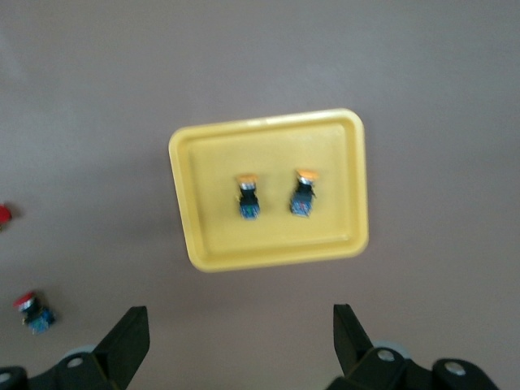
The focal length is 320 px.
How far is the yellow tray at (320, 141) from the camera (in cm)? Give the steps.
Actual size ≈ 33.2 cm
Edge pixels: (178, 202), (365, 180)
Apparent size = sqrt((365 - 178)^2 + (202 - 180)^2) = 188 px
Distance from the camera = focal length * actual size / apparent size = 320 * 33.2 / 188 = 56.5 cm
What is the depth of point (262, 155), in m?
0.57
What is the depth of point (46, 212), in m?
0.60
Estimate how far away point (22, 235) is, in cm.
60.7
